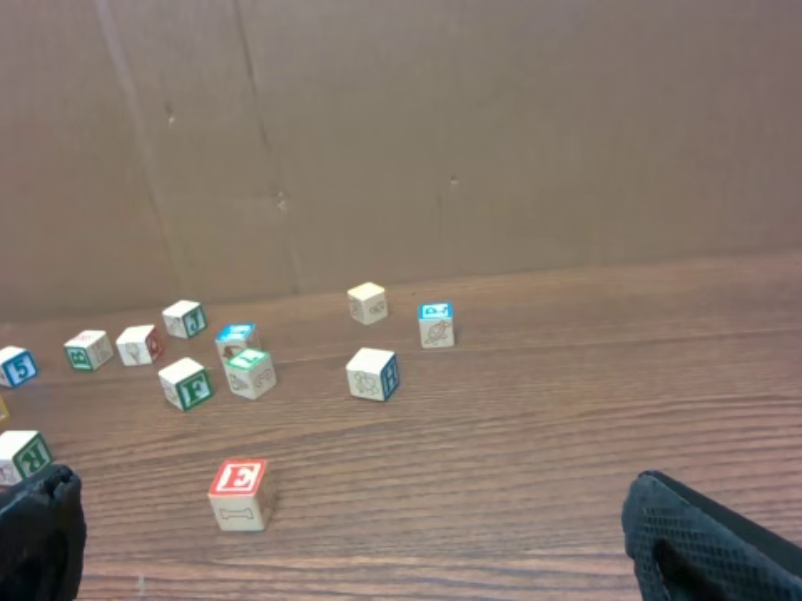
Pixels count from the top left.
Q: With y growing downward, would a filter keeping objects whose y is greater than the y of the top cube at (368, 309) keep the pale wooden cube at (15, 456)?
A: Yes.
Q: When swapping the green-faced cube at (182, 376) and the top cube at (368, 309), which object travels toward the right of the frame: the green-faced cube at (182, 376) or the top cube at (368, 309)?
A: The green-faced cube.
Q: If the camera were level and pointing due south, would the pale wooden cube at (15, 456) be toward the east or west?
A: East.
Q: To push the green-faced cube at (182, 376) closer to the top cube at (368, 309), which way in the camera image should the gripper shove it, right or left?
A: Right.
